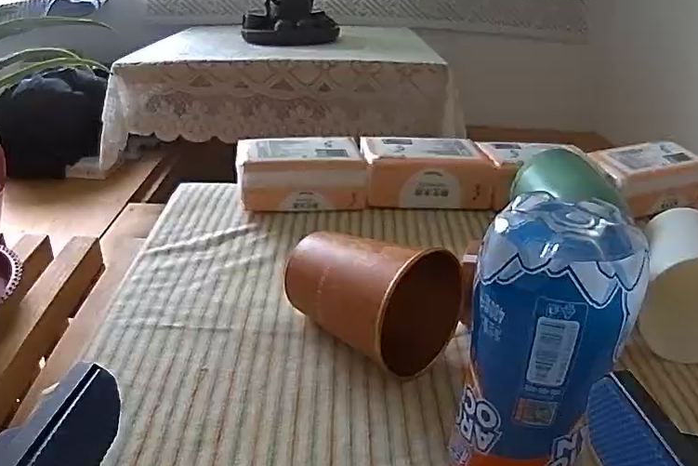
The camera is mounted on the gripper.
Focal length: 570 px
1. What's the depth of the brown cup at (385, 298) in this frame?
0.271 meters.
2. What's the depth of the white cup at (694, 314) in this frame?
0.296 meters.
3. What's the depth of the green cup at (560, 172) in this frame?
0.412 meters.
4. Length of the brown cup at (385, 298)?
0.100 meters.
